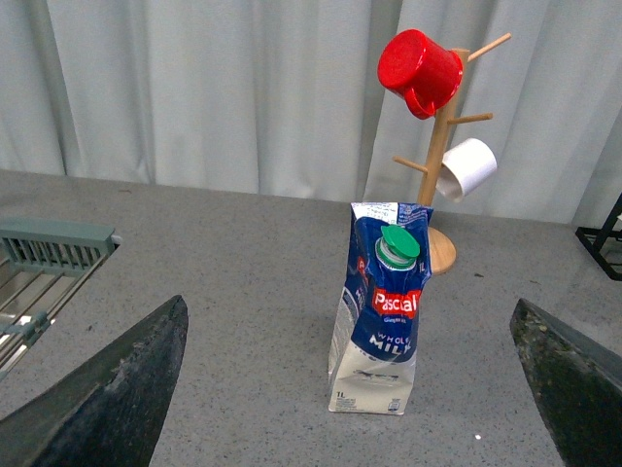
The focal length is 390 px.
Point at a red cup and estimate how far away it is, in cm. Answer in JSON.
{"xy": [422, 72], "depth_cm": 40.7}
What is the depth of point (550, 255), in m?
0.631
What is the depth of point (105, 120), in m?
0.689
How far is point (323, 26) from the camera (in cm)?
57.4
